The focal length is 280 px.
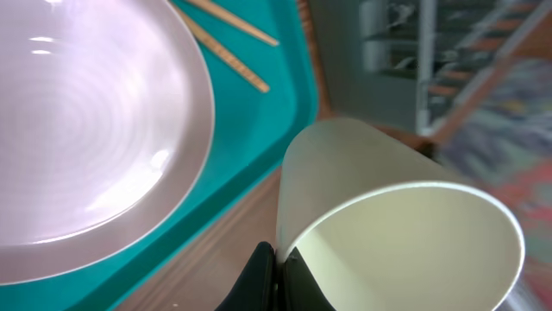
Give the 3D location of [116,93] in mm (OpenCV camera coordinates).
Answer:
(-98, -38, 171)

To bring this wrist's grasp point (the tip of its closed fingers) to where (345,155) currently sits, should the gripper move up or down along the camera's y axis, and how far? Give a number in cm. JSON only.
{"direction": "up", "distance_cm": 3.4}

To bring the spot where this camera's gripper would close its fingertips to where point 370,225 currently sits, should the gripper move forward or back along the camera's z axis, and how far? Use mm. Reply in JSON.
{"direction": "forward", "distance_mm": 45}

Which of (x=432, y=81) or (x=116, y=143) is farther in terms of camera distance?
(x=432, y=81)

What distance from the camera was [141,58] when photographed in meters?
0.171

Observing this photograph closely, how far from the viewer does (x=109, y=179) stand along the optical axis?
0.614 ft

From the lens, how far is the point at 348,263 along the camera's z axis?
132 millimetres

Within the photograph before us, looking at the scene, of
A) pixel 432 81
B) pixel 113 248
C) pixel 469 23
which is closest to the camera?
pixel 113 248

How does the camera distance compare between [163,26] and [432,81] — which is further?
[432,81]

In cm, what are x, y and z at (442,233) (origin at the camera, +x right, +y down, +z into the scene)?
(6.8, 3.2, 11.5)

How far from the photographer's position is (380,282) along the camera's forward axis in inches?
4.84

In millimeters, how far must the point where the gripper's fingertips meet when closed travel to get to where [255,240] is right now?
237

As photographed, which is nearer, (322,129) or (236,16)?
(322,129)

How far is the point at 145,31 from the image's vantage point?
16.4 centimetres

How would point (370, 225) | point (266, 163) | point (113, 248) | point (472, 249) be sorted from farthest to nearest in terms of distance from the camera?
point (266, 163)
point (113, 248)
point (370, 225)
point (472, 249)

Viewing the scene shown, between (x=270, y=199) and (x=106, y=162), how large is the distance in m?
0.174

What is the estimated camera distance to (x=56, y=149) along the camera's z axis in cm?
16.2

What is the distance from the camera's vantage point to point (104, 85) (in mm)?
165

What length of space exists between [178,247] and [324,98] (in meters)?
0.206

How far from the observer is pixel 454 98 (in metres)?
0.280

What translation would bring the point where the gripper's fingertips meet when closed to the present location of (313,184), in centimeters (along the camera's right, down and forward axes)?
(1.2, -2.5, -0.7)

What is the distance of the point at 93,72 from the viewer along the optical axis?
159 mm

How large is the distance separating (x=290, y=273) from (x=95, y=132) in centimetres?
16.0

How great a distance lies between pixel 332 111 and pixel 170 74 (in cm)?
19.1

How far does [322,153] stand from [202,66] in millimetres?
117

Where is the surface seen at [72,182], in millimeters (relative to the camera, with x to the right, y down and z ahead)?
(-128, 16, 174)

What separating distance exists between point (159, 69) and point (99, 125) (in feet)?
0.167
